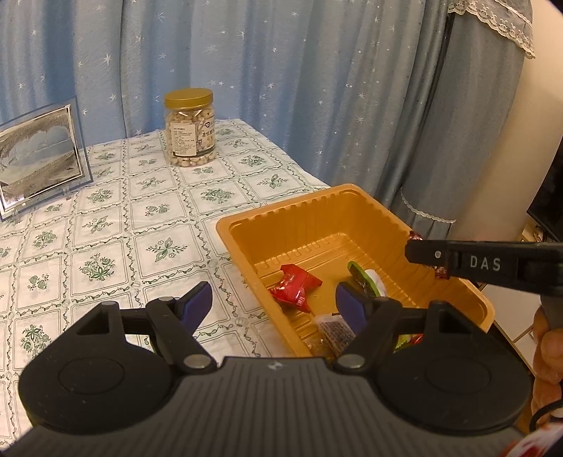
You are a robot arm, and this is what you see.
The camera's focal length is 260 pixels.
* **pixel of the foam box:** No foam box in view.
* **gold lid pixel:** (189, 100)
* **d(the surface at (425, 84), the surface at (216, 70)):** 92.5 centimetres.
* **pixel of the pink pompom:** Pink pompom not visible.
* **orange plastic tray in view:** Yes.
